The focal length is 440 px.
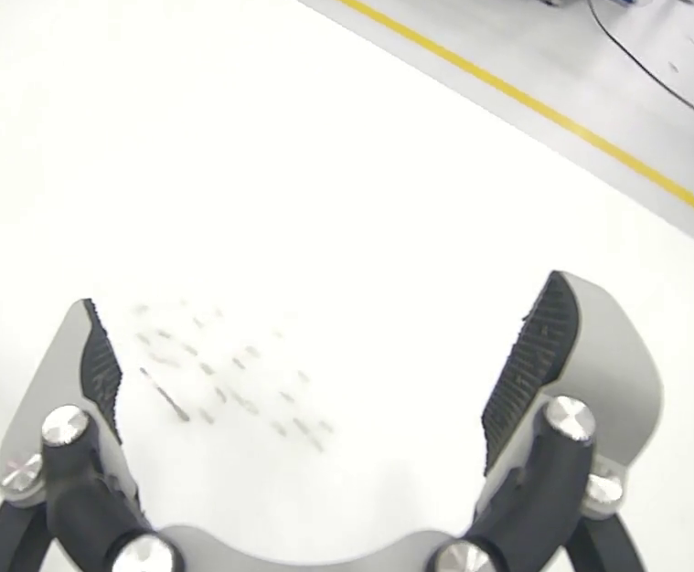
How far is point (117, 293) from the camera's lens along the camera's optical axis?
0.23m

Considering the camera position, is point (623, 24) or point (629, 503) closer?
point (629, 503)

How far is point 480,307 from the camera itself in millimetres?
280

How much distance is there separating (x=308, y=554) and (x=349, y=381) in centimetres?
8.2

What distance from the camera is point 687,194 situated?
5.895 ft

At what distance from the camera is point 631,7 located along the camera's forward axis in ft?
9.81

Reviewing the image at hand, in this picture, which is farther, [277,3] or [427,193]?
[277,3]

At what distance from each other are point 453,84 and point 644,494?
6.369 feet

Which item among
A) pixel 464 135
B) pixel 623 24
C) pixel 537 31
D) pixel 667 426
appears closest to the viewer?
pixel 667 426

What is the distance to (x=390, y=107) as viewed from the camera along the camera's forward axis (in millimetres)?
378

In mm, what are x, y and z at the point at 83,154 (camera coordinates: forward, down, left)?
(277, -89, 175)

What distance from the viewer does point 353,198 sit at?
308 mm

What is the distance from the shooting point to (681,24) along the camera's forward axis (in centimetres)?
303.4

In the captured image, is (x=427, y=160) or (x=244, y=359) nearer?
(x=244, y=359)

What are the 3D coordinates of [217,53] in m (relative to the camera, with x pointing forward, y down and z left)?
(0.369, -0.205, 0.109)

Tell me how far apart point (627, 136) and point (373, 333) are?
218.2cm

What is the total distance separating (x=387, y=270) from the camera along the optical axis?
0.917ft

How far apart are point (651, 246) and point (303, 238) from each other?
266 mm

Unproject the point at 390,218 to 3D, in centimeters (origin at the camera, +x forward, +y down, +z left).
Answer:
(30.5, -4.5, -3.4)

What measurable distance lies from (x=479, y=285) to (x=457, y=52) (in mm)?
2141

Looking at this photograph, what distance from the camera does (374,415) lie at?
22.6 cm

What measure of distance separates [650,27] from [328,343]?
3.64 m

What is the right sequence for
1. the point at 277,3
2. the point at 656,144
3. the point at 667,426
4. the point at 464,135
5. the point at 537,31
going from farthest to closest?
the point at 537,31 > the point at 656,144 > the point at 277,3 > the point at 464,135 > the point at 667,426
